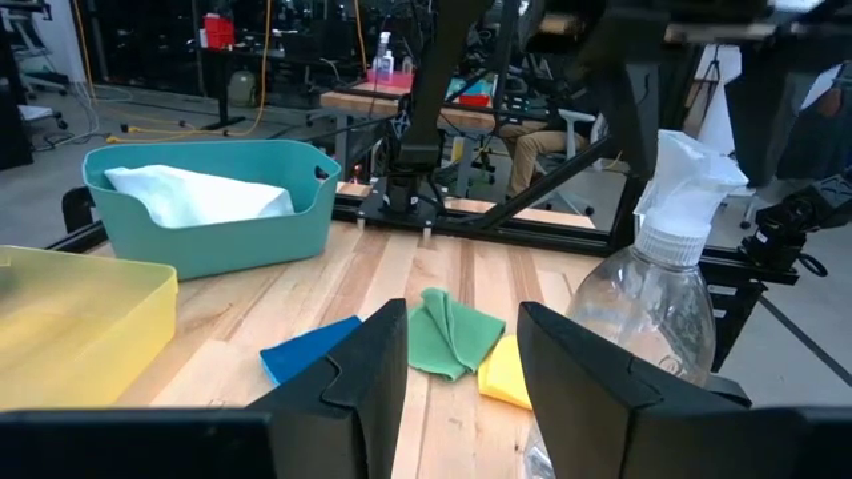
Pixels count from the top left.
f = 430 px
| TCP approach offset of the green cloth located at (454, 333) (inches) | 12 |
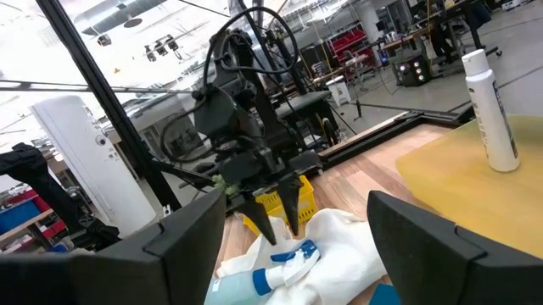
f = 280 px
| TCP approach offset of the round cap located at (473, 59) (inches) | 12 |
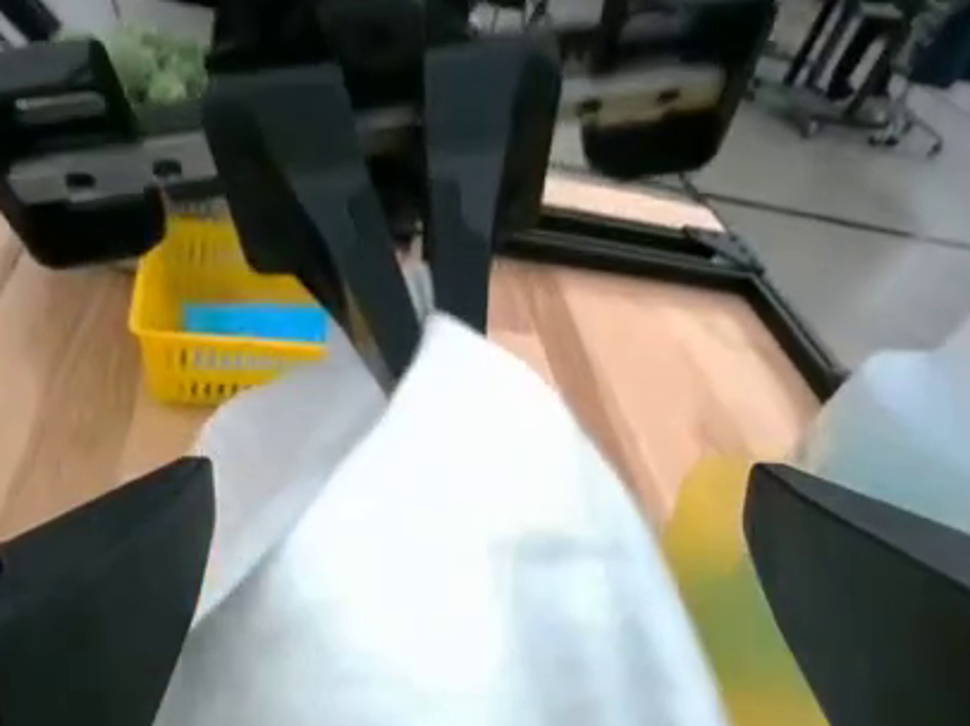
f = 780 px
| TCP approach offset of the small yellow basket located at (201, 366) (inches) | 11 |
